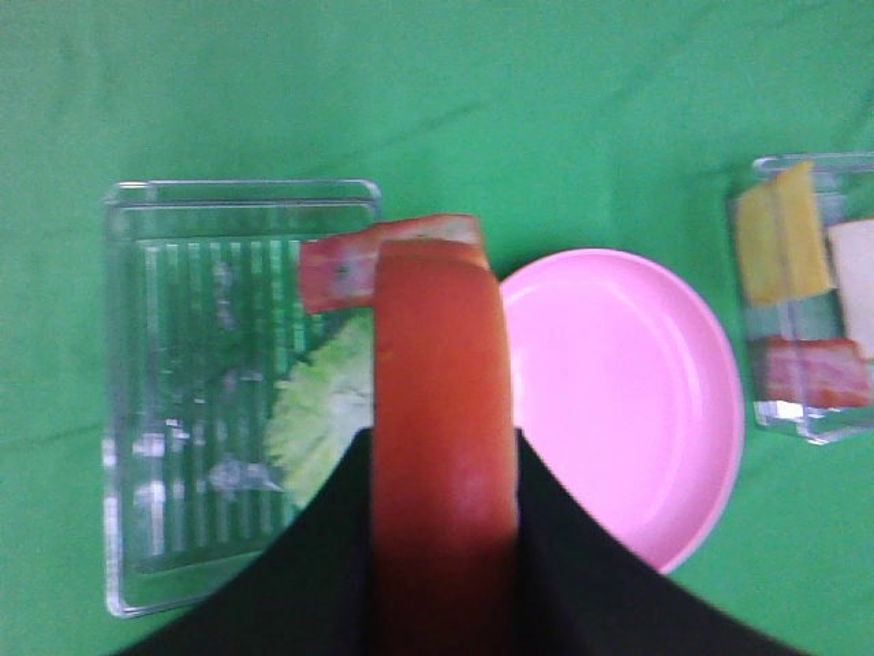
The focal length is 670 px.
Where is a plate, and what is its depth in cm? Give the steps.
Position in the image: (630, 399)
Edge pixels: (533, 263), (722, 509)
Span in pixels = sqrt((722 - 533)^2 + (509 - 263)^2) = 310 px
Actual span ≈ 20.0 cm
Distance from the camera = focal length * actual span / span in pixels = 670 * 20.0 / 310 = 43.2 cm
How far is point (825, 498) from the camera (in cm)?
50.2
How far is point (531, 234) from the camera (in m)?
0.448
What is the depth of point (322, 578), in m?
0.073
